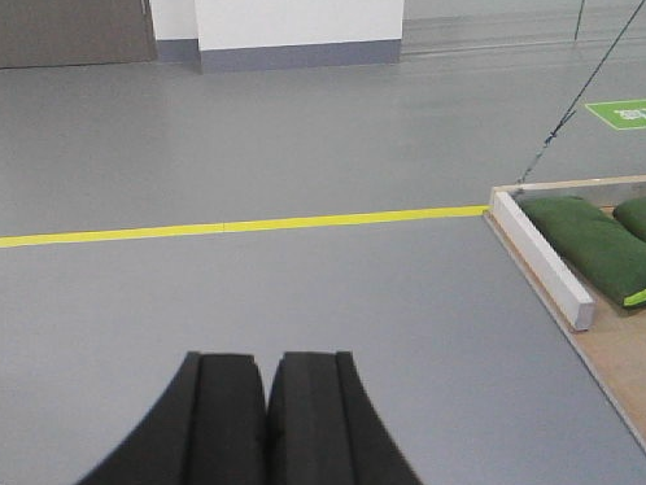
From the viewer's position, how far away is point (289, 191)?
6.733 ft

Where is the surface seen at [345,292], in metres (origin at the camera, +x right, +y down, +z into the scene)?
(0.055, 0.124, 1.603)

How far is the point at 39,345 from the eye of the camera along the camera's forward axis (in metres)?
1.436

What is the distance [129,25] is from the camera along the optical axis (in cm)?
310.2

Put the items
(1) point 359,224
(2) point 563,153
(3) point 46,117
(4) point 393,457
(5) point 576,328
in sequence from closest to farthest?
(4) point 393,457 < (5) point 576,328 < (1) point 359,224 < (2) point 563,153 < (3) point 46,117

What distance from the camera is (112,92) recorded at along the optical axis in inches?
111.63

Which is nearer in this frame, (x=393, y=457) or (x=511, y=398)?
(x=393, y=457)

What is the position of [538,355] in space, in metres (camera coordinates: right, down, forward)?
(0.456, 0.241, 1.421)

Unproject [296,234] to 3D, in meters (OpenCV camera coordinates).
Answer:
(-0.077, -0.024, 1.830)

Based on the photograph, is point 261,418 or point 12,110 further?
point 12,110

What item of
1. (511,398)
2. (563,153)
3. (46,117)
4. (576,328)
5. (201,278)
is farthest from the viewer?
(46,117)

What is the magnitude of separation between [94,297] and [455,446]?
930mm

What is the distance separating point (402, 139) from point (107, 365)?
1.405 metres

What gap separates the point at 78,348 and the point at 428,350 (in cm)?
78.4

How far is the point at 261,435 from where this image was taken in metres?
0.105

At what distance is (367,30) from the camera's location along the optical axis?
3.025m

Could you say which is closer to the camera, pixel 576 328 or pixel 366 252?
pixel 576 328

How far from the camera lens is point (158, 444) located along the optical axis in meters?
0.097

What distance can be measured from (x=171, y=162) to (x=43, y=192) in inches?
17.39

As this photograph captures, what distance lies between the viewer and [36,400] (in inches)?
51.17

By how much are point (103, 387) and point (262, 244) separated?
2.029ft

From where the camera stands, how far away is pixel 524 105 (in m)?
2.631

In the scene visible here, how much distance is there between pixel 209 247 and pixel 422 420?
0.794m
